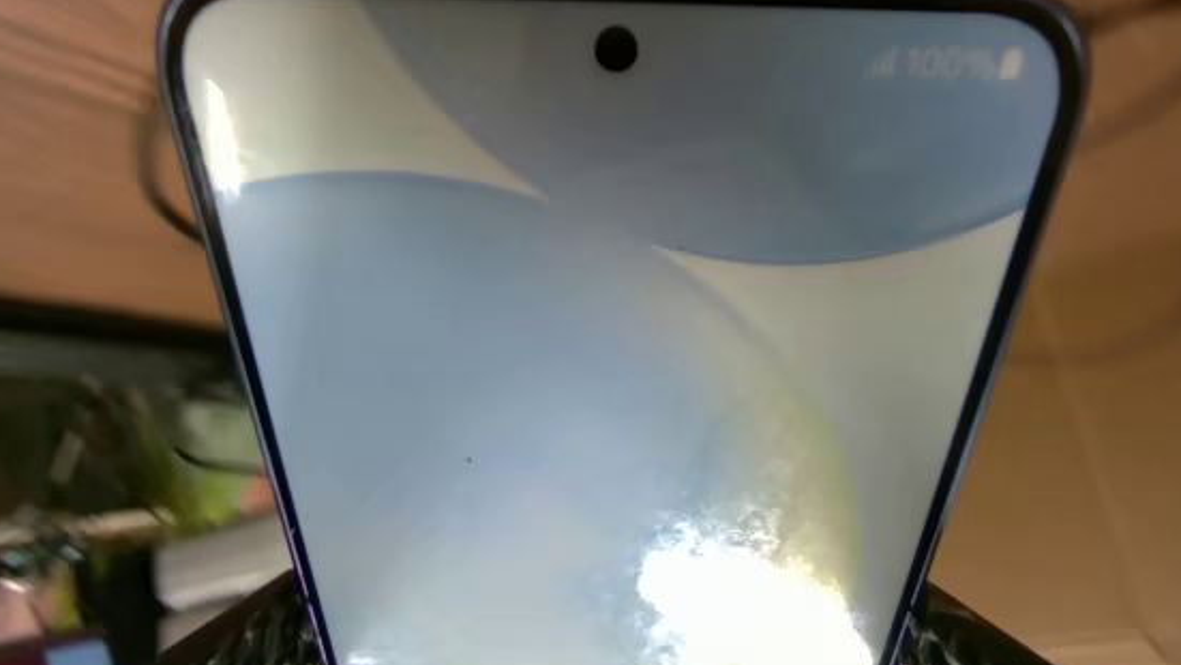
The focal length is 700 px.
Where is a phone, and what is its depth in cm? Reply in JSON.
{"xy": [624, 219], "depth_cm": 6.1}
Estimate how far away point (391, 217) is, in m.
0.062
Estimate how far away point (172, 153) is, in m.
0.256
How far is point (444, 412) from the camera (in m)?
0.070
